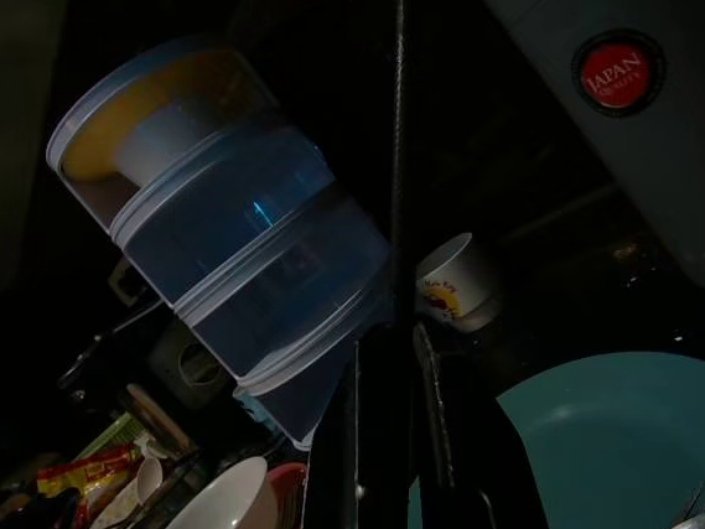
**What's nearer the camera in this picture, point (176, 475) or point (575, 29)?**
Point (575, 29).

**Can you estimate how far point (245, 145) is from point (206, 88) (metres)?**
0.064 m.

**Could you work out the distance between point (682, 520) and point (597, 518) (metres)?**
0.042 m.

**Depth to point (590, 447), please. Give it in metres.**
0.277 m.

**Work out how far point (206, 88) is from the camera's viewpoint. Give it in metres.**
0.486 m.

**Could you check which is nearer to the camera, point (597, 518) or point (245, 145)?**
Point (597, 518).

